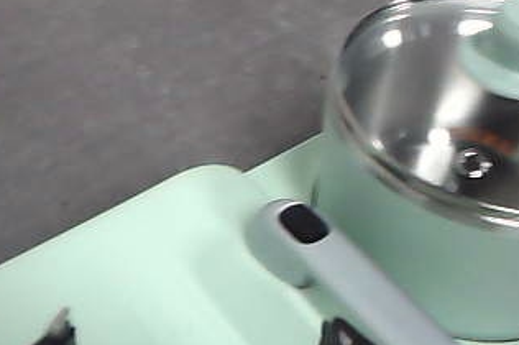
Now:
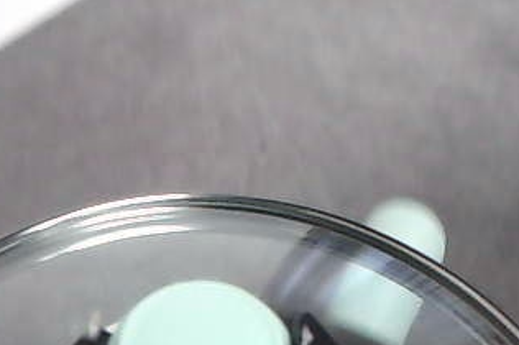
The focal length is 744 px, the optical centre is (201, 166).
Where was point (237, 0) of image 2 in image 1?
out of view
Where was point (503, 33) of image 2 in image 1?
out of view
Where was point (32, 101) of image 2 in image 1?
out of view
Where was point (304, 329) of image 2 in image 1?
on the gripper
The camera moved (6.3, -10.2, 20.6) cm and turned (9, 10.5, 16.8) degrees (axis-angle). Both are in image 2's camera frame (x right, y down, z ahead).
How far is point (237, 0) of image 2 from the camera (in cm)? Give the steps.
In image 1: out of view, so can't triangulate
Estimated depth ≈ 71.5 cm
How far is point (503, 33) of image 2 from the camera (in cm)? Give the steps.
In image 1: out of view, so can't triangulate
Estimated depth ≈ 62.1 cm
